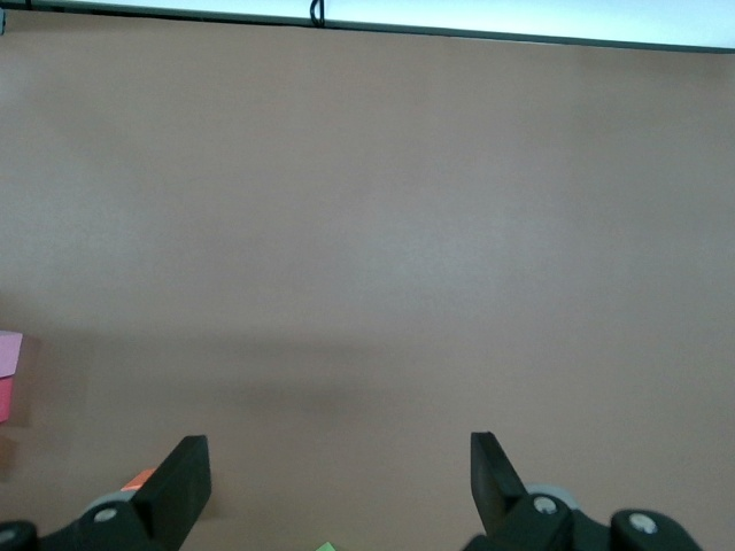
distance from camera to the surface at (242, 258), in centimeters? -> 63.2 cm
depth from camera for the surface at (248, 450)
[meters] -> 0.626 m
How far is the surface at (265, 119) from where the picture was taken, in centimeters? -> 63.6 cm
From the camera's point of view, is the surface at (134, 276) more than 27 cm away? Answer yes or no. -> Yes
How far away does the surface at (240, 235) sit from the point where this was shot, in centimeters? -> 63.3 cm
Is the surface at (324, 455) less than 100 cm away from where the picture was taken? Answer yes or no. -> Yes
